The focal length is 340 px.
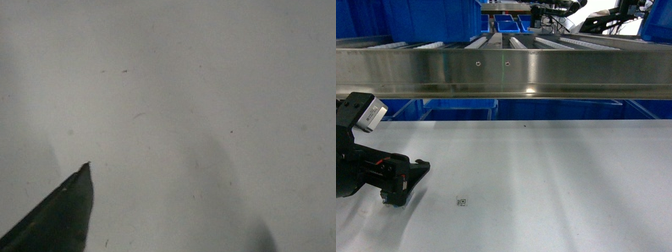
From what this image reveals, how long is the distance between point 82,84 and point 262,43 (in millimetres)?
93

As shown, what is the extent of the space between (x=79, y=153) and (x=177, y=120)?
4.4 cm

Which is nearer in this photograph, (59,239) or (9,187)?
(59,239)

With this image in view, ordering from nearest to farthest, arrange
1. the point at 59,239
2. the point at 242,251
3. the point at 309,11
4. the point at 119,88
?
the point at 59,239, the point at 242,251, the point at 119,88, the point at 309,11

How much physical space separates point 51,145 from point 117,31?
0.065 metres

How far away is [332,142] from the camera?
0.504ft

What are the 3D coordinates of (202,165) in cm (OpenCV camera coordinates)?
(1.5, 1.6, 14.5)

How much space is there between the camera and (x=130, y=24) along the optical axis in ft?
0.566

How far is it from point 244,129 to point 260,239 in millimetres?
47

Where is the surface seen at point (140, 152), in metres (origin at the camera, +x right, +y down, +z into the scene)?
(-0.011, 0.011, 0.145)

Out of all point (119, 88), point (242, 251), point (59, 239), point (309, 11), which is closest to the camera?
point (59, 239)

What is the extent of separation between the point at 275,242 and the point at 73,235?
0.263 feet

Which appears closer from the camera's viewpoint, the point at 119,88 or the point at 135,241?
the point at 135,241

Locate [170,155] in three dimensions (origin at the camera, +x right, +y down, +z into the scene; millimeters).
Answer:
(1, 13, 145)

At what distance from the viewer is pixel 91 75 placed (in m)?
0.158

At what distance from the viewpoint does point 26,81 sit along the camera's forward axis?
15.5cm

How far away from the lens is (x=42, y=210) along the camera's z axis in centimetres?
8.2

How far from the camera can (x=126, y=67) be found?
162mm

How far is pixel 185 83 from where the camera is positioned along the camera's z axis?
160mm

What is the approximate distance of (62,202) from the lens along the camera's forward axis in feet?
0.277

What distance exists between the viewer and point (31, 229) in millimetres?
77

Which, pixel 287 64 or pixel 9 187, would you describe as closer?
pixel 9 187

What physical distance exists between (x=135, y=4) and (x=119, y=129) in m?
0.072
